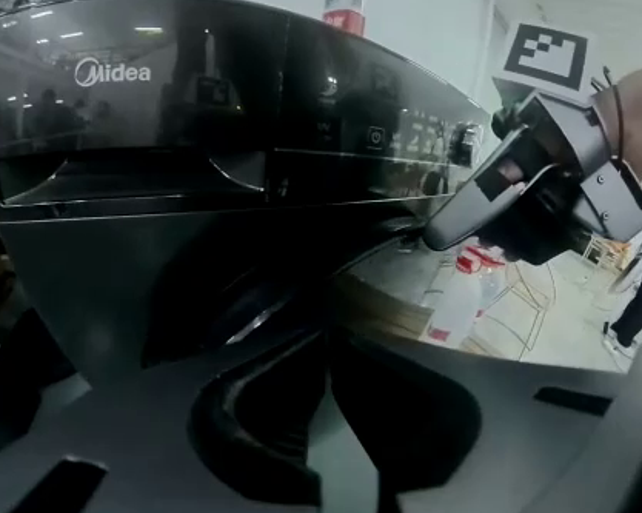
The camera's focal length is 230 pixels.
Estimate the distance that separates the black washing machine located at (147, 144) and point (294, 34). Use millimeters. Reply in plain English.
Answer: About 116 millimetres, straight-line.
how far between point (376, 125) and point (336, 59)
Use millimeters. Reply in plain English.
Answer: Estimated: 66 millimetres.
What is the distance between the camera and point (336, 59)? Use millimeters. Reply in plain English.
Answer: It's 130 millimetres away.
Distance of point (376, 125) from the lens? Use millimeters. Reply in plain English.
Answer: Roughly 176 millimetres from the viewpoint.
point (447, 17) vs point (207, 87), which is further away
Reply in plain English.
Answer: Point (447, 17) is deeper.
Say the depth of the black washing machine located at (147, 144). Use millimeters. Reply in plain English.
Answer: The depth is 106 millimetres.
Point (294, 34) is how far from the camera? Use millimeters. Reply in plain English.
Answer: The camera is 109 millimetres from point (294, 34).
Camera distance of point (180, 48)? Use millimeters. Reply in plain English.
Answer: I'd say 86 millimetres.
